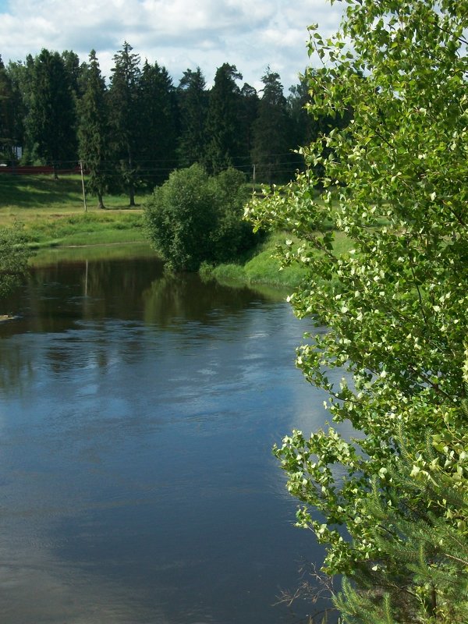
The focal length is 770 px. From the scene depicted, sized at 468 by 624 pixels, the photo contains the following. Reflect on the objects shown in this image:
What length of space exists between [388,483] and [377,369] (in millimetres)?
1244

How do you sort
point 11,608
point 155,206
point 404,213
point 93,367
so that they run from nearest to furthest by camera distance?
point 404,213, point 11,608, point 93,367, point 155,206

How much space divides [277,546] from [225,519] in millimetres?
1454

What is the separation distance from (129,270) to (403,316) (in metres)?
45.8

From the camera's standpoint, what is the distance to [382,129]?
8.16 m

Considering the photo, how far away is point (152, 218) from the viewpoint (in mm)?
51969

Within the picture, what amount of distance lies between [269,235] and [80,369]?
27.9 metres

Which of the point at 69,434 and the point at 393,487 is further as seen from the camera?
the point at 69,434

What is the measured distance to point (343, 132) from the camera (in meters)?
8.63

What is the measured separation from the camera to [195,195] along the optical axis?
167ft

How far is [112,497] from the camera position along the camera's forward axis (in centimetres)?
1623

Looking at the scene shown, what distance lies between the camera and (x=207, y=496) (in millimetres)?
16109

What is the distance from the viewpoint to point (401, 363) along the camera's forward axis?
27.0 feet

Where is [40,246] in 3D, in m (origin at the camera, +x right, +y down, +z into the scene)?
(-16.47, -5.56, 65.69)

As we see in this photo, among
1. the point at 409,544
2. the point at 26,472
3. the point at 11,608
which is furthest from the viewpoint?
the point at 26,472

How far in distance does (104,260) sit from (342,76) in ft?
167

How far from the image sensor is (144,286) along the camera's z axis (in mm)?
45469

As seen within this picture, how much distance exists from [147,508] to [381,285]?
362 inches

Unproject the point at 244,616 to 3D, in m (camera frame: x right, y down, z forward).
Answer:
(0.16, 4.72, 11.92)

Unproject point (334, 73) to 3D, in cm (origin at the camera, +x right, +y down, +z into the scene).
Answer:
(115, -272, 880)

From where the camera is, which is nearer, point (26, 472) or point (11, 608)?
point (11, 608)

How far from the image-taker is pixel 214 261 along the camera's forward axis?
171ft

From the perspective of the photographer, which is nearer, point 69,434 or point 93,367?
point 69,434
